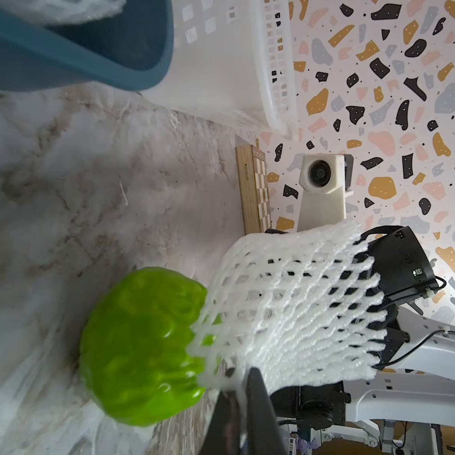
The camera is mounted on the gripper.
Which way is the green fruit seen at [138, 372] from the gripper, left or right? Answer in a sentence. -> That's left.
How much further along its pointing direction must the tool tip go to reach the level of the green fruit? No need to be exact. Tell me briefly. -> 1 centimeter from the fingertips.
